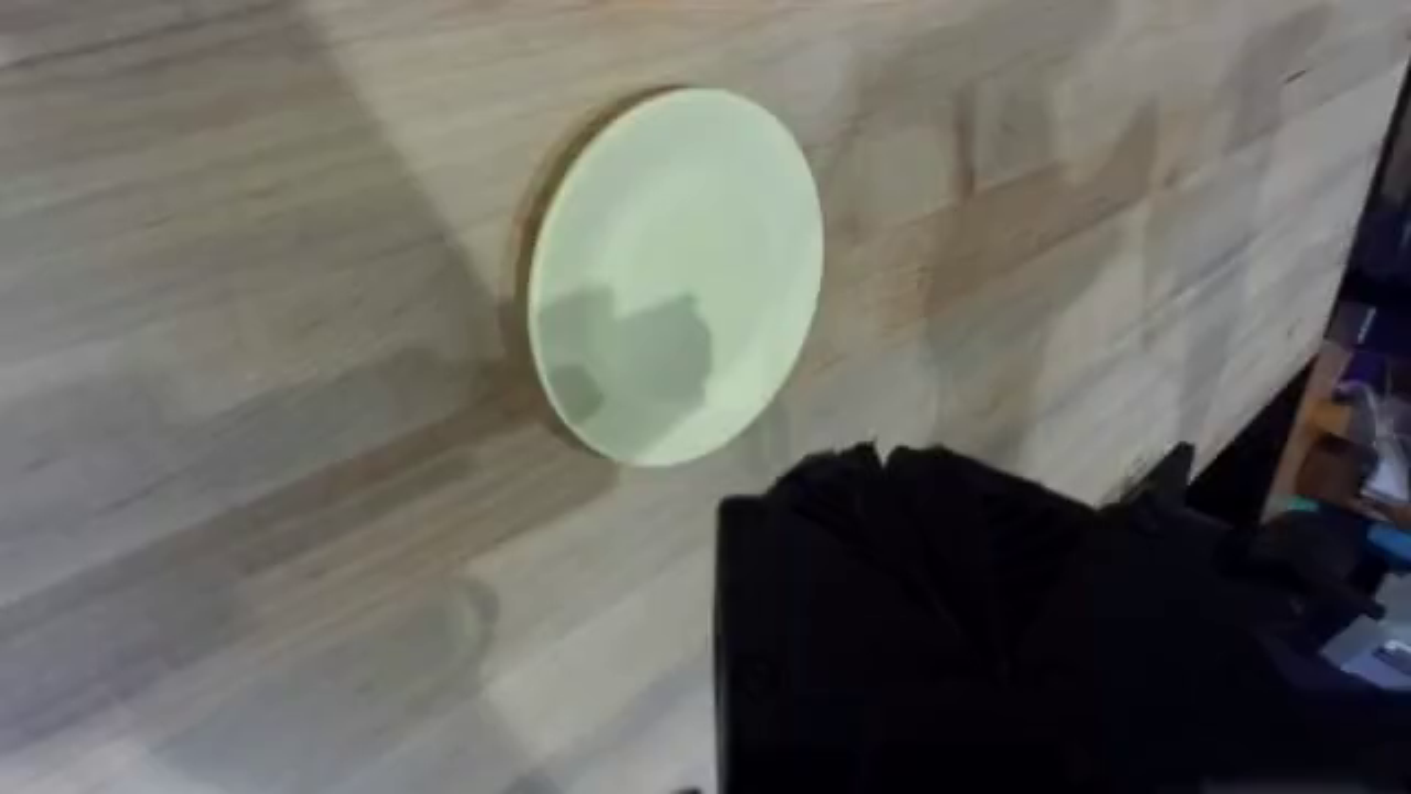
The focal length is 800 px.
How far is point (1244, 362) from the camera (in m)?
0.722
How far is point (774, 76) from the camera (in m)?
0.251
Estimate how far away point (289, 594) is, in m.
0.198
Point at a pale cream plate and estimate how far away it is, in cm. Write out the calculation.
Pixel: (677, 245)
Edges: (614, 458), (735, 96)
Size in the image = √((735 - 614)² + (458 - 96)²) = 382 px
Physical size ≈ 11.4 cm
Depth = focal length · physical size / size in the image = 800 · 11.4 / 382 = 23.9 cm
